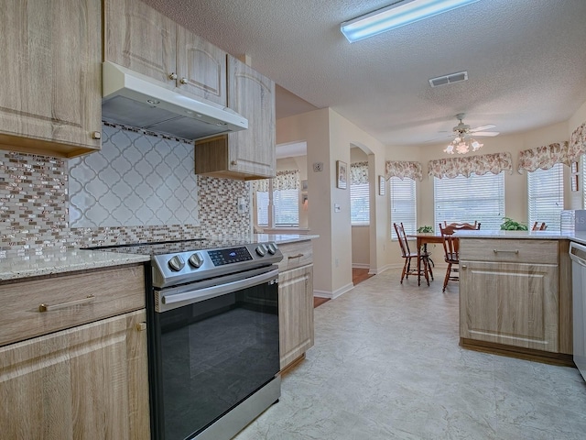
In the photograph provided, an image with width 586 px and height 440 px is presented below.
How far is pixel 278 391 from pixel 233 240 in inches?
36.2

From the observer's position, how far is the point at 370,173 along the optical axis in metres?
6.00

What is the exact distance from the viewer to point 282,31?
2.46m

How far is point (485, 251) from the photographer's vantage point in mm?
2443

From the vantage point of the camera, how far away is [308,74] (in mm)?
3221

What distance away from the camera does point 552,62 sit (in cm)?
299

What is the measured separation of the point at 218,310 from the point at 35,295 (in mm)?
695

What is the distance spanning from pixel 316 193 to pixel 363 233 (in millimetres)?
2629

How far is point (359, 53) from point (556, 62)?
6.18 feet

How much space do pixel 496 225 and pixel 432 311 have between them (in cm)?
339

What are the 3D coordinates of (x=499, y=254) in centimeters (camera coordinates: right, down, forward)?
(154, 26, 239)

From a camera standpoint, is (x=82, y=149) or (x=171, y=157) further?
(x=171, y=157)

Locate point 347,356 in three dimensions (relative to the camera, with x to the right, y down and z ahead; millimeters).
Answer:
(413, 1031, 2436)

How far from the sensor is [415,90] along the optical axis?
362 cm

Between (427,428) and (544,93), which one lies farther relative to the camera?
(544,93)

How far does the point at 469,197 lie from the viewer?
616cm

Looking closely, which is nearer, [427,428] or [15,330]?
[15,330]

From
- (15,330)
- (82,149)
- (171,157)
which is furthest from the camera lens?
(171,157)

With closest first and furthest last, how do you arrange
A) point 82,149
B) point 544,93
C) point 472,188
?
point 82,149 < point 544,93 < point 472,188

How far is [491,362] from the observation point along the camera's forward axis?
231cm

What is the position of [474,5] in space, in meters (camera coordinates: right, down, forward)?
(1.23, -1.45, 2.17)

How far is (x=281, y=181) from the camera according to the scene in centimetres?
715

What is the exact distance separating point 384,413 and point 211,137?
1965 millimetres
